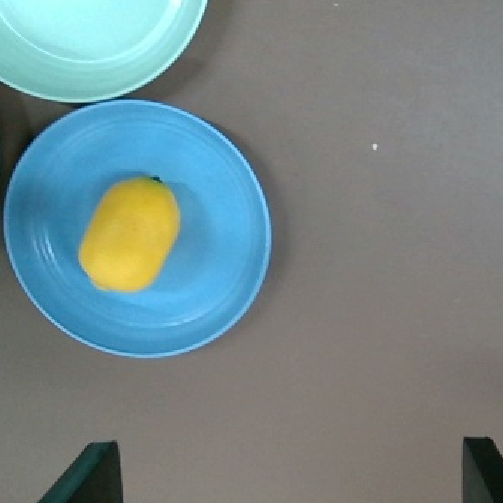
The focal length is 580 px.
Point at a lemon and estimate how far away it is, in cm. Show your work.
Pixel: (129, 234)
Edge pixels: (105, 289), (157, 179)
Apparent span = sqrt((157 - 105)^2 + (289 - 179)^2) = 122 px
True span: about 8.5 cm
Distance from the camera = focal length * true span / apparent span = 580 * 8.5 / 122 = 40.4 cm
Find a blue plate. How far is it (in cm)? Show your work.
Pixel: (222, 250)
Edge pixels: (3, 229), (271, 229)
Apparent span = 271 - 3 = 268 px
True span: about 19.5 cm
Distance from the camera = focal length * true span / apparent span = 580 * 19.5 / 268 = 42.2 cm
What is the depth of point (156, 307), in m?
0.459
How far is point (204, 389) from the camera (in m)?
0.491
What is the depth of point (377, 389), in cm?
49.6
